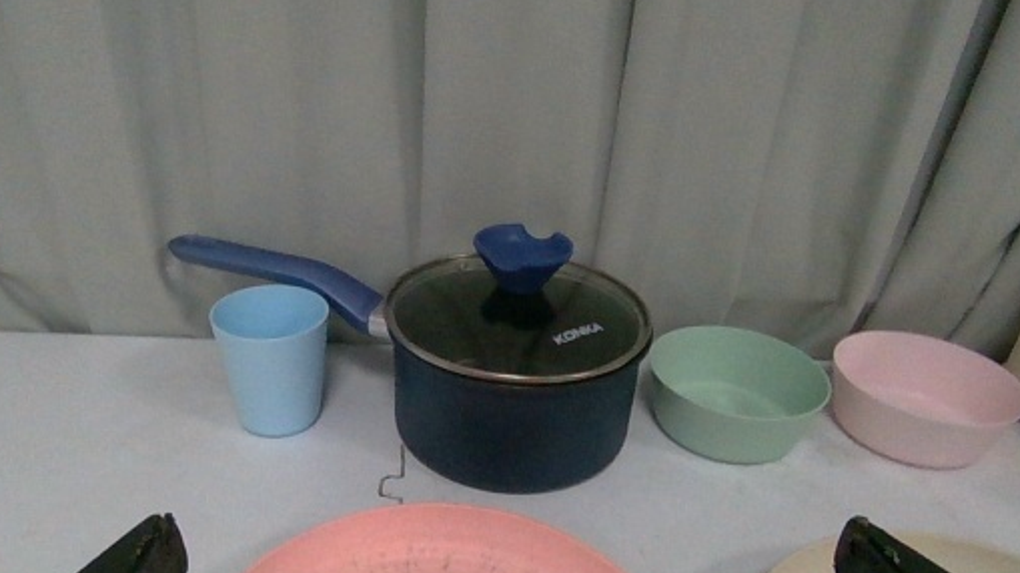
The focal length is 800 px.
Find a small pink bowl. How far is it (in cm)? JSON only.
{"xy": [952, 387], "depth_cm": 58.2}
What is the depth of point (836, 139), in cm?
54.0
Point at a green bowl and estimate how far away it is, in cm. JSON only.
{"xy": [738, 393], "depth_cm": 59.3}
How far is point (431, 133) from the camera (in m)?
0.528
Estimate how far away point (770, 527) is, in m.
0.482
